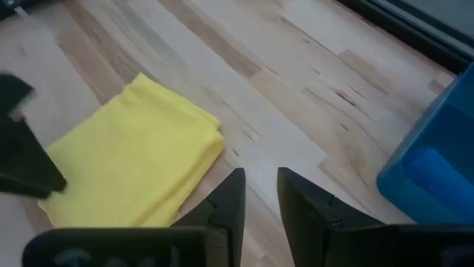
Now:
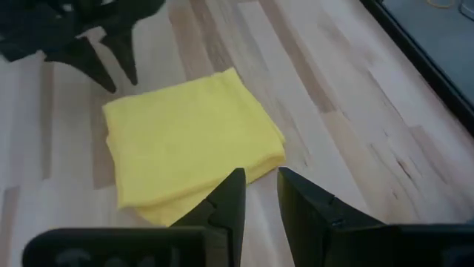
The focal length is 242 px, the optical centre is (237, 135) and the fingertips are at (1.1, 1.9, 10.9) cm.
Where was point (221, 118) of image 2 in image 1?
[147, 129]
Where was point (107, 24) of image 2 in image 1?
out of view
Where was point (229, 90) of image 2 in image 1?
[147, 96]
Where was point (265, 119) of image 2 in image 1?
[192, 111]
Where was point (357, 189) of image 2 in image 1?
[308, 139]
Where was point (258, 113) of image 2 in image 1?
[182, 108]
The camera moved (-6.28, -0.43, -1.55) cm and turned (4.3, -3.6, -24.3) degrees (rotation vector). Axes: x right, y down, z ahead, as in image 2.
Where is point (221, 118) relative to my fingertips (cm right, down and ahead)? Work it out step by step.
Match in image 1: (147, 129)
Lens distortion: small
Corrected for the turn = (147, 129) rotated by (-4.3, 3.6, 24.3) degrees = (170, 114)
Shift in x = 170 - 221 = -51 px
Pixels from centre = 170 - 237 = -67 px
Depth = (focal length · move right - pixels from centre · move ahead) / shift = (242 · (-6.28) - (-67) · (-1.55)) / (-51) = (-1519.76 - 103.85) / (-51) = -1623.61 / (-51) = 31.8 cm
Right of the camera = (x - centre x) · depth / focal length = (221 - 237) · 31.8 / 242 = -2.1 cm
Down from the camera = (y - centre y) · depth / focal length = (118 - 135) · 31.8 / 242 = -2.2 cm
From the fingertips = (right, down, depth) - fingertips = (-2.1, -2.2, 31.8) - (1.1, 1.9, 10.9) = (-3.2, -4.1, 20.9) cm
If I closed now, would that point be between the fingertips? no
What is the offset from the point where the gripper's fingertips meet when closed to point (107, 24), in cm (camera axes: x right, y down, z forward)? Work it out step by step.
Match in image 1: out of view, so can't triangulate
Depth ≈ 25.0 cm
Right of the camera ≈ -13.7 cm
Down from the camera ≈ -11.5 cm
From the fingertips = (right, down, depth) - fingertips = (-13.7, -11.5, 25.0) - (1.1, 1.9, 10.9) = (-14.8, -13.4, 14.1) cm
If I closed now, would that point be between the fingertips? no
